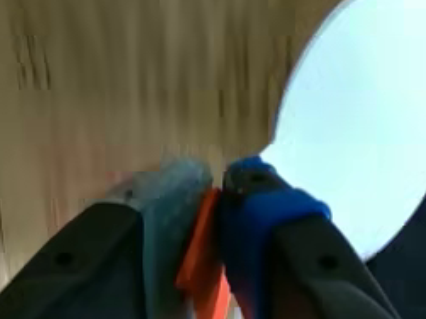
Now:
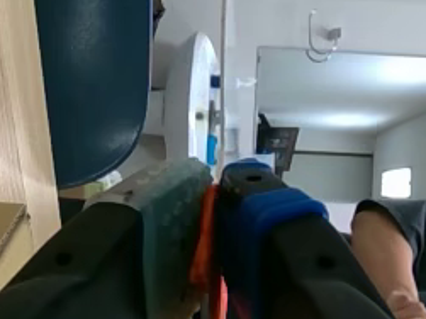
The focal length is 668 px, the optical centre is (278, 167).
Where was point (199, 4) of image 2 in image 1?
out of view
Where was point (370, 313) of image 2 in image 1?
on the gripper
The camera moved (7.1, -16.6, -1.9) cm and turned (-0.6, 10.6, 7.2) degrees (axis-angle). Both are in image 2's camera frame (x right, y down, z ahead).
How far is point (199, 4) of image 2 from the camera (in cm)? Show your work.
Match in image 1: out of view, so can't triangulate
Depth ≈ 268.6 cm
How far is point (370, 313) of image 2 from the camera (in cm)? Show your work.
Match in image 1: it moves with the camera, so can't triangulate
Depth ≈ 7.8 cm
